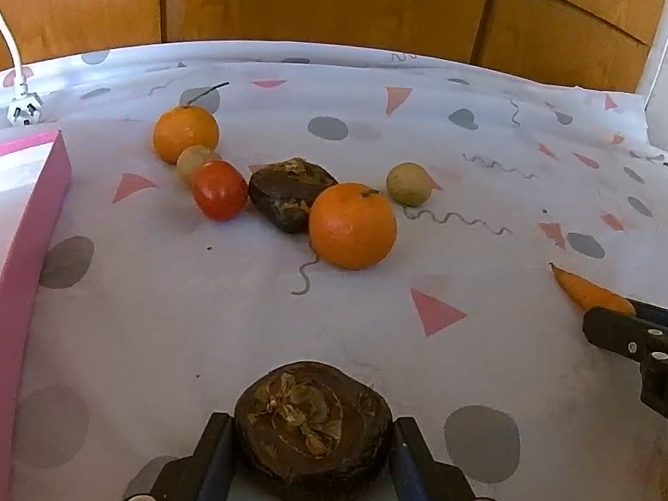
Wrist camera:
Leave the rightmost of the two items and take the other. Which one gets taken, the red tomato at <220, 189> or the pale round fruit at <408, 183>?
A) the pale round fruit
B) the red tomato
B
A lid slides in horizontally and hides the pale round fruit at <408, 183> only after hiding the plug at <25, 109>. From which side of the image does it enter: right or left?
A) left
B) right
A
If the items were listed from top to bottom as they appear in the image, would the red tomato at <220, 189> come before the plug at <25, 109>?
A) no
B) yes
A
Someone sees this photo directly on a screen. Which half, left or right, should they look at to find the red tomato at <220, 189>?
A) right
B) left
B
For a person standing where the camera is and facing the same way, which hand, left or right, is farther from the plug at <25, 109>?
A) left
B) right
B
